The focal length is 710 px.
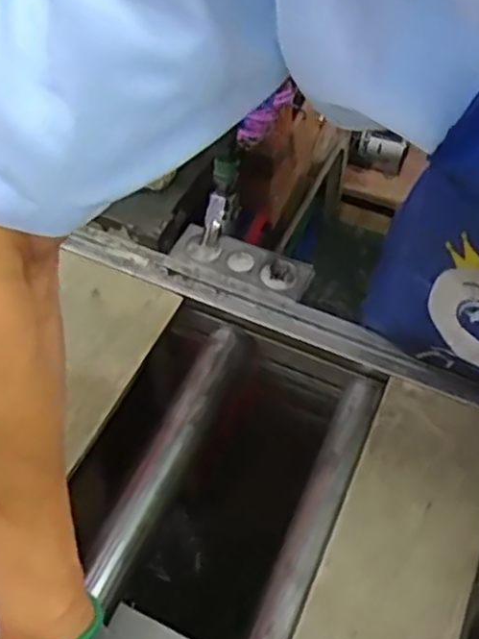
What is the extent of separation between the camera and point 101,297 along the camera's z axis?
735 mm

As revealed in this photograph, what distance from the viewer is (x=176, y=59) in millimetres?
261

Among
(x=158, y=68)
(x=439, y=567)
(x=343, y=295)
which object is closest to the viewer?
(x=158, y=68)

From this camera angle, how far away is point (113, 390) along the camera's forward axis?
668 mm

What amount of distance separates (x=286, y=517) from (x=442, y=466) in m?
0.60

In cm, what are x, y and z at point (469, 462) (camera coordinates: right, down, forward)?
(20.1, 12.4, 63.1)

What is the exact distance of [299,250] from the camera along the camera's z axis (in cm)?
174.9

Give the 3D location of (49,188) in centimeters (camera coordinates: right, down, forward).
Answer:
(-8.3, -5.7, 30.4)

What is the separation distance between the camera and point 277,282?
0.76 metres

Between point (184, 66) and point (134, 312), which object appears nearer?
point (184, 66)

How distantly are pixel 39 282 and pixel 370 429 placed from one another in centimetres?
38.0

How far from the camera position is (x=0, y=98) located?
0.29 meters

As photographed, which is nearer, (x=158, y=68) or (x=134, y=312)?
(x=158, y=68)

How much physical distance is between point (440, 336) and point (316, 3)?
410mm

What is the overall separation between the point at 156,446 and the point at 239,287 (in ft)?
0.63

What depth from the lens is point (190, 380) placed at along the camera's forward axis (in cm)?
69.4

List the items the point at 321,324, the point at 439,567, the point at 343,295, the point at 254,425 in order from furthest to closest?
the point at 343,295, the point at 254,425, the point at 321,324, the point at 439,567

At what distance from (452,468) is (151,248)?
37.5 cm

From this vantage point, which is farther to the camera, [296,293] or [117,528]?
[296,293]

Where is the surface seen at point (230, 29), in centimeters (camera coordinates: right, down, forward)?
(-0.3, -11.0, 26.2)

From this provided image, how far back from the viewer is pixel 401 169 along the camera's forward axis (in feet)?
5.62

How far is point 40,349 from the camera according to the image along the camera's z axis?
0.38 metres
